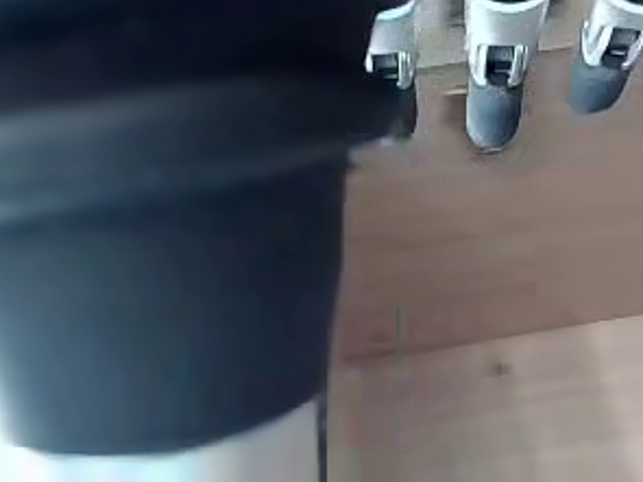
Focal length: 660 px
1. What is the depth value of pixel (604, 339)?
~587 mm
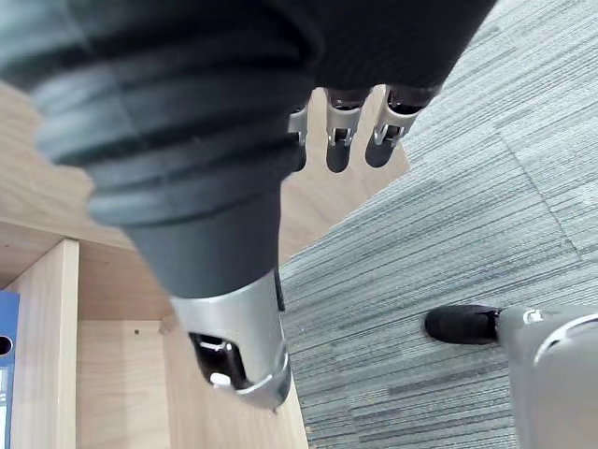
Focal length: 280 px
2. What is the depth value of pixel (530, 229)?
~504 mm
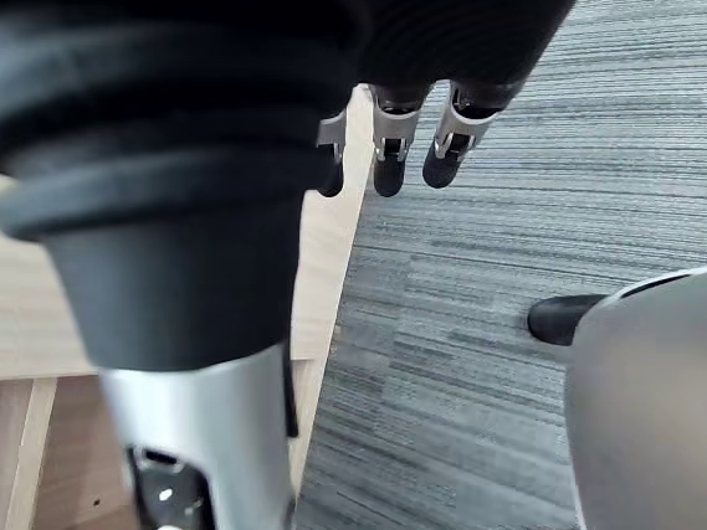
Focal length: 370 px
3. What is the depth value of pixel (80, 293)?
~48 mm
